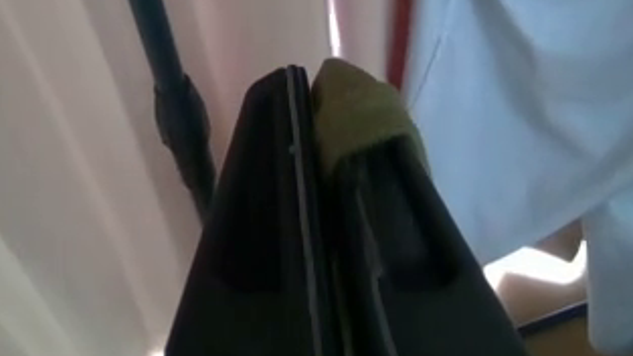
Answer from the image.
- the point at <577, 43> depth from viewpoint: 597 mm.
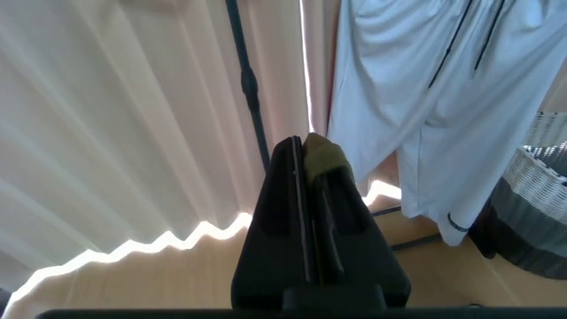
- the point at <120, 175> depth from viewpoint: 954 mm.
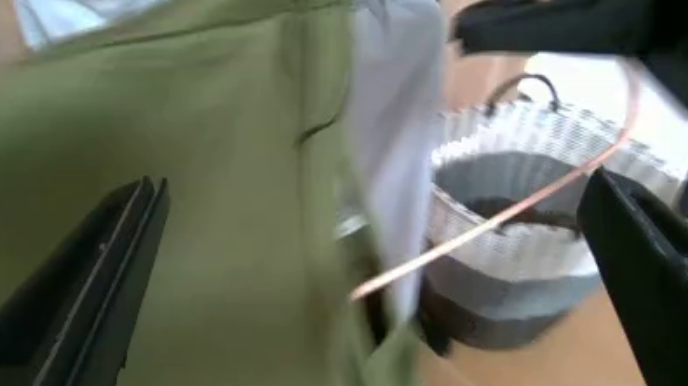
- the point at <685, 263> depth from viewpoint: 126 mm.
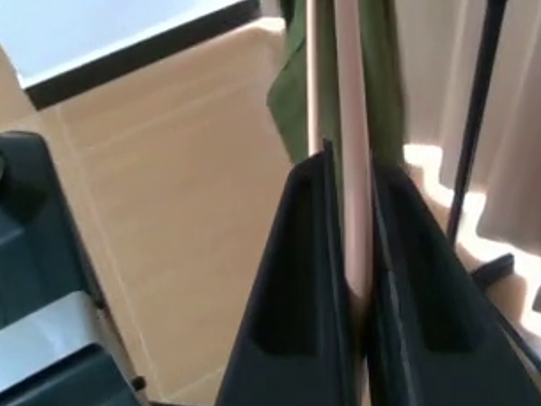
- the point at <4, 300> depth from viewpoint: 453 mm.
